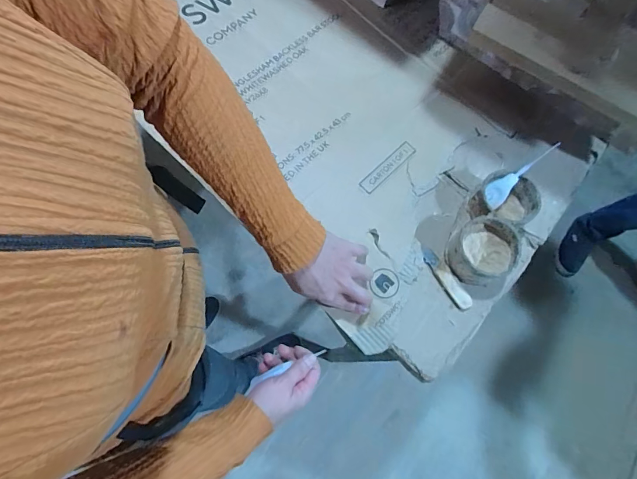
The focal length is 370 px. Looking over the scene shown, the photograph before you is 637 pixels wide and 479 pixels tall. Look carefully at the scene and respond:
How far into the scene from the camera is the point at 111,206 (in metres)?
0.202

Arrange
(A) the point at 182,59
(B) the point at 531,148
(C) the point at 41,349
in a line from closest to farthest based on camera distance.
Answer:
(C) the point at 41,349 → (A) the point at 182,59 → (B) the point at 531,148

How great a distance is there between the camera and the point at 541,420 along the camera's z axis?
4.113 ft

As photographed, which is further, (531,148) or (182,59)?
(531,148)

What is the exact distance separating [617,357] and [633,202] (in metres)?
0.561

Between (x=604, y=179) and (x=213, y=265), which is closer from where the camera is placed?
(x=213, y=265)

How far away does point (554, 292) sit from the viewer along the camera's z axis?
4.652 ft

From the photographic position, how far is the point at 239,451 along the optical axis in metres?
0.392

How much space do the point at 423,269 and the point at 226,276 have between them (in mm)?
921

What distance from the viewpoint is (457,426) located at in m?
1.230

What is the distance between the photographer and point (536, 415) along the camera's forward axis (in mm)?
1261

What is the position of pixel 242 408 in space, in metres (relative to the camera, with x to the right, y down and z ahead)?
(-0.085, 0.189, 0.416)

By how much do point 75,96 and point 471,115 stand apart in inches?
22.59

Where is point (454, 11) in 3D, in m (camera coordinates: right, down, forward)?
(0.225, -0.377, 0.614)

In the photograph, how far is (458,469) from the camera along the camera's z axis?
3.845ft

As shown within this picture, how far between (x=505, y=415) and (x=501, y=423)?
3.3cm

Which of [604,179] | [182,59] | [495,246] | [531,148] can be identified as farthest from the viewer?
[604,179]

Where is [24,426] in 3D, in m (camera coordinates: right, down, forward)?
(-0.135, 0.086, 0.171)

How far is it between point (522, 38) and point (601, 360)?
4.415 feet

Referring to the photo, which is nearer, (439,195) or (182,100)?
(182,100)

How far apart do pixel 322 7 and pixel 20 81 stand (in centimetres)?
60.2

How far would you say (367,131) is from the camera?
0.569m

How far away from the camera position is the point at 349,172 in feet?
1.776
